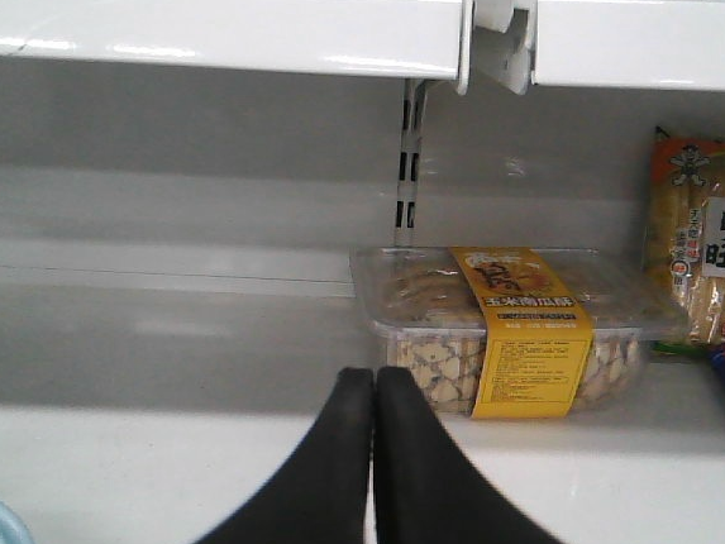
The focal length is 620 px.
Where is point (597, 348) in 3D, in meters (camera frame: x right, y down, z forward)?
(0.162, 0.053, 0.432)

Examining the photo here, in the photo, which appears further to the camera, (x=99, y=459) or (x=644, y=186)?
(x=644, y=186)

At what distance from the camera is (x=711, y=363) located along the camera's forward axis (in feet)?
1.775

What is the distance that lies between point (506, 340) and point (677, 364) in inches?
9.01

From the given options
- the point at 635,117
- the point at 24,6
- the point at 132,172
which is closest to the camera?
the point at 24,6

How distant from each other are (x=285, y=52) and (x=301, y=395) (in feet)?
1.080

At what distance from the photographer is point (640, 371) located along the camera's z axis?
465mm

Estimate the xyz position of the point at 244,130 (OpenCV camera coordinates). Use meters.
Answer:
(-0.112, -0.135, 0.596)

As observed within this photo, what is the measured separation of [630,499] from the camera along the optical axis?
404 millimetres

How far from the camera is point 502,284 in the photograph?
472 millimetres

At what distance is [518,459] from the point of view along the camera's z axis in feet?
1.422

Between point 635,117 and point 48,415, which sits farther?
point 635,117

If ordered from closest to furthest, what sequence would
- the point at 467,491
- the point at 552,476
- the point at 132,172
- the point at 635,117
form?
the point at 467,491, the point at 552,476, the point at 635,117, the point at 132,172

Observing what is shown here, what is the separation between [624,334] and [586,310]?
0.029 meters

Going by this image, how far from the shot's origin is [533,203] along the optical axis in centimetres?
61.1

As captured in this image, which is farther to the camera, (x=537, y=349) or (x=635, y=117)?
(x=635, y=117)

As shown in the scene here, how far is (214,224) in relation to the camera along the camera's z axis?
0.635 m

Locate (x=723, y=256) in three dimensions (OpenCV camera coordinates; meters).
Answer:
(0.318, -0.014, 0.550)

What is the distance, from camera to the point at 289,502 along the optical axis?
0.241 ft

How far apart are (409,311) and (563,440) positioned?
14.5 cm

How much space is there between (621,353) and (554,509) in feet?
0.396

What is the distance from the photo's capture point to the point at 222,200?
624 millimetres

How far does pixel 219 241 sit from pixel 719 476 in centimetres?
47.5
